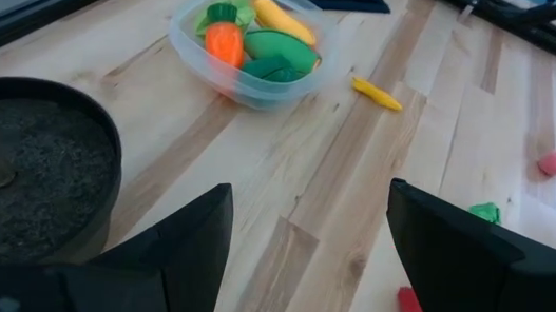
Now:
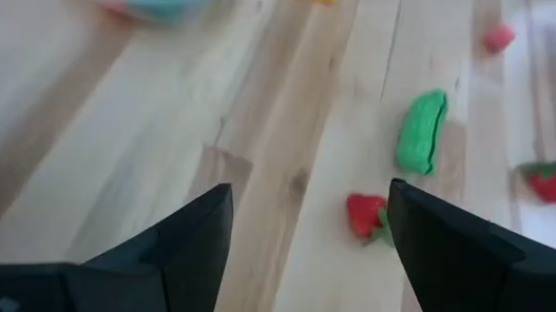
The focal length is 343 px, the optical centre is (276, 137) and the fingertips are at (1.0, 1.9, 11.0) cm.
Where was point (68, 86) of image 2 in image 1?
[181, 149]
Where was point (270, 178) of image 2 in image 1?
[332, 257]
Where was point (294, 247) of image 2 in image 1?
out of view
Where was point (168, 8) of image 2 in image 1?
[266, 101]
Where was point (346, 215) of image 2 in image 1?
[398, 305]
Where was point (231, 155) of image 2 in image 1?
[301, 230]
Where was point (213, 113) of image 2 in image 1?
[290, 190]
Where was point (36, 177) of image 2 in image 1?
[144, 219]
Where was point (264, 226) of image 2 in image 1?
[322, 300]
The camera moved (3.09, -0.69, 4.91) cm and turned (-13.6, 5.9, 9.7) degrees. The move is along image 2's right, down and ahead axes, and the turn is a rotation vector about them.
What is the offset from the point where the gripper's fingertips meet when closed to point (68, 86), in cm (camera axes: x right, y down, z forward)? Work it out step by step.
Match in image 1: (181, 149)
Lens distortion: small
Corrected for the turn = (181, 149) rotated by (13.6, -5.9, -9.7) degrees = (137, 86)
Disparity in x = 137 − 68 = 69 px
Pixels from centre = 137 − 276 = -139 px
Depth = (focal length × move right − pixels from centre × move ahead) / disparity = (343 × 3.09 − (-139) × 4.91) / 69 = (1059.87 − (-682.49)) / 69 = 1742.36 / 69 = 25.3 cm
Right of the camera ≈ -15.6 cm
Down from the camera ≈ -3.8 cm
Offset = (right, down, depth) − fingertips = (-15.6, -3.8, 25.3) − (1.0, 1.9, 11.0) = (-16.6, -5.7, 14.3) cm
Is that point where the fingertips would close? no
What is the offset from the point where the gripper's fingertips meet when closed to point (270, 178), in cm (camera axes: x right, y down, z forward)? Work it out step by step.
Match in image 1: (332, 257)
Lens distortion: small
Corrected for the turn = (332, 257) rotated by (13.6, -5.9, -9.7) degrees = (306, 163)
Disparity in x = 306 − 270 = 36 px
Pixels from centre = 306 − 276 = 30 px
Depth = (focal length × move right − pixels from centre × move ahead) / disparity = (343 × 3.09 − 30 × 4.91) / 36 = (1059.87 − 147.3) / 36 = 912.57 / 36 = 25.3 cm
Right of the camera = (x − centre x) × depth / focal length = (270 − 276) × 25.3 / 343 = -0.4 cm
Down from the camera = (y − centre y) × depth / focal length = (178 − 137) × 25.3 / 343 = 3.0 cm
Offset = (right, down, depth) − fingertips = (-0.4, 3.0, 25.3) − (1.0, 1.9, 11.0) = (-1.4, 1.1, 14.3) cm
Is that point where the fingertips would close? no
